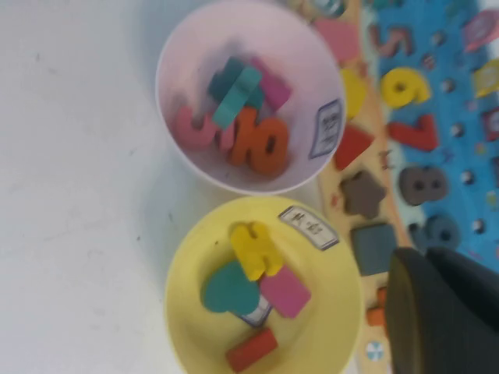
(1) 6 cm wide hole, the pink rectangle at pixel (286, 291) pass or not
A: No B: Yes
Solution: B
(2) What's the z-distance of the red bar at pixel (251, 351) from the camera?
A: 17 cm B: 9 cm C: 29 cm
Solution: C
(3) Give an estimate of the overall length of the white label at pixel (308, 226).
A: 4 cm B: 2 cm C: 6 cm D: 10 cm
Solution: A
